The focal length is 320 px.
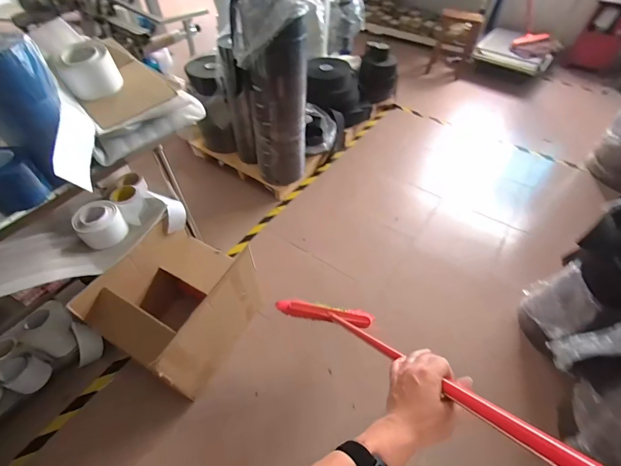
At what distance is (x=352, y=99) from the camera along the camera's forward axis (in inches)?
83.27

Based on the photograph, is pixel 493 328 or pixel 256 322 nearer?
pixel 256 322

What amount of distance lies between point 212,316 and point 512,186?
1.99 m

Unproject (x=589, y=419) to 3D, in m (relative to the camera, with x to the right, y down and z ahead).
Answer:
(0.816, 0.544, 0.938)

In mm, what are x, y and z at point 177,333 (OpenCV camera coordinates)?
(-404, 304, 974)

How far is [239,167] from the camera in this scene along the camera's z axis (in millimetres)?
1885

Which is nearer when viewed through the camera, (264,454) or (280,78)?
(264,454)

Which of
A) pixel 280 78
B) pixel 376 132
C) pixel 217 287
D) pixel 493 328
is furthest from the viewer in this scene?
pixel 376 132

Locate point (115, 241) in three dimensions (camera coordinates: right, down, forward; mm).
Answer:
(-665, 29, 1095)

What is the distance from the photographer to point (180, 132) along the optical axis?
1.97 meters

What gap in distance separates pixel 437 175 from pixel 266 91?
4.963 feet

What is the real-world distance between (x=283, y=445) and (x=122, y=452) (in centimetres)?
72.4

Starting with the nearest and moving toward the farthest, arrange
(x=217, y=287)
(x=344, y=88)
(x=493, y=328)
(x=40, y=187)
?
(x=40, y=187) < (x=217, y=287) < (x=493, y=328) < (x=344, y=88)

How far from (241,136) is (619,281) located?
5.387ft

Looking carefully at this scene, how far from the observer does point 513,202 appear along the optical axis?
2.02 m

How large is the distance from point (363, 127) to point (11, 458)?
2372 millimetres

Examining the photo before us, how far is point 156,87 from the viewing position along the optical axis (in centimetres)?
91.7

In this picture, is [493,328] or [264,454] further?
[493,328]

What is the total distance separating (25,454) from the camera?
1.11 meters

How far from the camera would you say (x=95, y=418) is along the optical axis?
129.9 centimetres

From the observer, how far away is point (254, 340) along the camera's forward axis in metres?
1.36

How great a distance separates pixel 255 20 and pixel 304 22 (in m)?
0.19

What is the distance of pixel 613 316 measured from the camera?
938 millimetres
